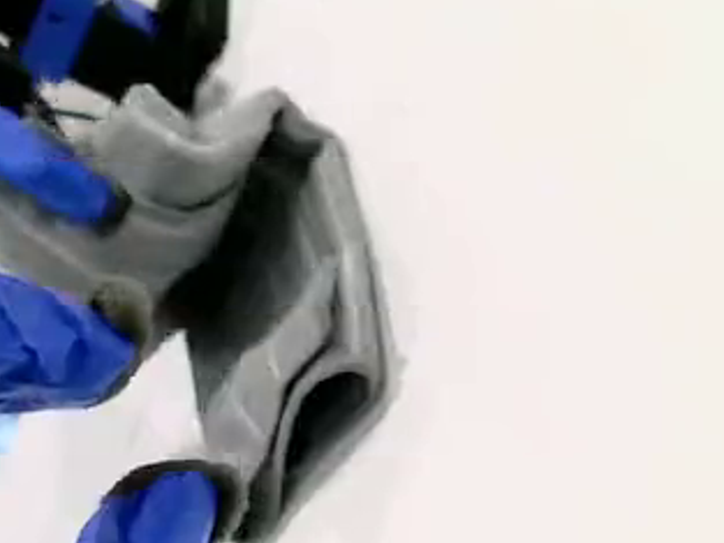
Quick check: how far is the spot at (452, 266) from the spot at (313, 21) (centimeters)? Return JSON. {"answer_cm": 18.7}
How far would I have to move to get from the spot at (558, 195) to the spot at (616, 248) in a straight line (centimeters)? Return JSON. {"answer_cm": 3.0}
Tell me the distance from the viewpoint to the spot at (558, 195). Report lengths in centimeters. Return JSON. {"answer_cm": 27.7}
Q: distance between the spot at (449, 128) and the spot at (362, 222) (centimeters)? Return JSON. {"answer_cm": 4.6}
